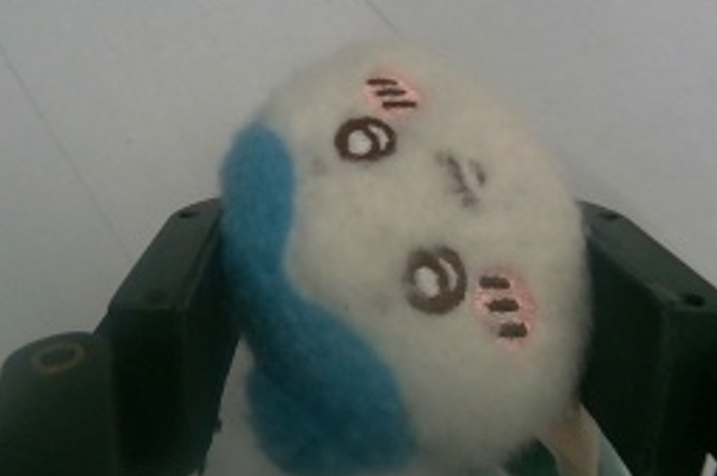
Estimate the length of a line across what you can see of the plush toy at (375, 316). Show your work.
True span ~ 4.0 cm
Edges: (249, 340), (586, 278)
Span in the image = sqrt((586 - 249)**2 + (340 - 278)**2) = 343 px
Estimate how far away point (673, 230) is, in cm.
14.4
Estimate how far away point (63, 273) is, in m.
0.150
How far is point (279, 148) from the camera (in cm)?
7.1
